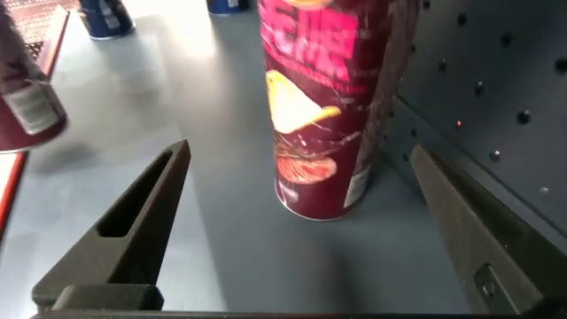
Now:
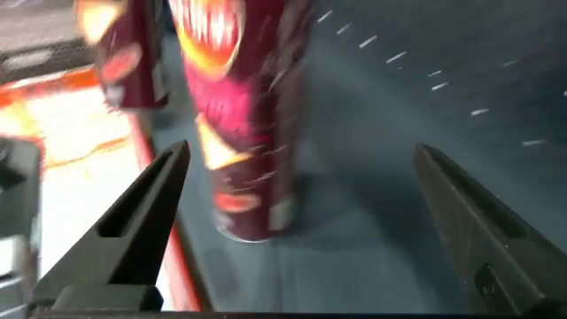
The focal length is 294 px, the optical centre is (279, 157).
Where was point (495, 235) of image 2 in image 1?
on the gripper
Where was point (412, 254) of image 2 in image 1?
out of view
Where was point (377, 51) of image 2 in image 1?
hidden
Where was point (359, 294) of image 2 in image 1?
out of view
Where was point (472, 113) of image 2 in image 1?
hidden
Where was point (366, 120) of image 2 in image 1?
hidden
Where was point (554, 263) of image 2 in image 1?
on the gripper
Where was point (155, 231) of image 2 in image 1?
on the gripper
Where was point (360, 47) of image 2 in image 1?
hidden
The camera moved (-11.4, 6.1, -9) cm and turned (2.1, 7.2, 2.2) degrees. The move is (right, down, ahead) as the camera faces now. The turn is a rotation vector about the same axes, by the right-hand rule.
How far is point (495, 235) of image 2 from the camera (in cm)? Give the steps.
In image 1: it moves with the camera, so can't triangulate
Estimated depth ≈ 7.7 cm
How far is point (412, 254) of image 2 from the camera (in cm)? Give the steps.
In image 1: out of view, so can't triangulate
Estimated depth ≈ 24.2 cm
